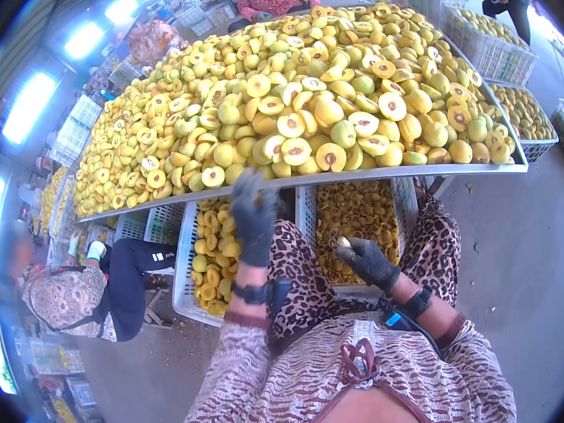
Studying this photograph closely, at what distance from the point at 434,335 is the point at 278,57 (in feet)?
2.638

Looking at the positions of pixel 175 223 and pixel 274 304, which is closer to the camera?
pixel 274 304

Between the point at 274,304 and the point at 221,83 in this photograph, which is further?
the point at 221,83

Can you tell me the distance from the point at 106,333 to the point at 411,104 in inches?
49.99

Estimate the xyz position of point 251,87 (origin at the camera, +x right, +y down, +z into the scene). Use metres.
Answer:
(-0.083, -0.329, 0.502)

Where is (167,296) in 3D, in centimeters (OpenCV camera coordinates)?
(-64.3, 46.6, 101.8)

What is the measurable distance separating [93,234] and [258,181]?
151.5cm

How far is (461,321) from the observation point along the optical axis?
23.4 cm

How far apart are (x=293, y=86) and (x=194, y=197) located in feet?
1.333

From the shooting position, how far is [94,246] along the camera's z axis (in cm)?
67.7

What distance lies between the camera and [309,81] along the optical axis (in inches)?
18.71

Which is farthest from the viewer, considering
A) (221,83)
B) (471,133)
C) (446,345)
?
(221,83)

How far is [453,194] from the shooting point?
0.704 meters

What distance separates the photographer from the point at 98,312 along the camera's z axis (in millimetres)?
546

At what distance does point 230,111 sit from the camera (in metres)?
0.530

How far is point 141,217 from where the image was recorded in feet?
3.624

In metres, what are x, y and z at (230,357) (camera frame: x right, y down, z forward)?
(-0.085, 0.236, 0.285)

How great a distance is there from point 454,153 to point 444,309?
0.344 meters

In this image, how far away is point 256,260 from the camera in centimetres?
35.4

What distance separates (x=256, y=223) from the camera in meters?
0.354

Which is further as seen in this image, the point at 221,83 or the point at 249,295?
the point at 221,83

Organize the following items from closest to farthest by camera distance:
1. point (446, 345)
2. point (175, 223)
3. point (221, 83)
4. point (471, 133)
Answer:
point (446, 345) < point (471, 133) < point (221, 83) < point (175, 223)

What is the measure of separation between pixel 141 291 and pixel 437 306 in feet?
3.279
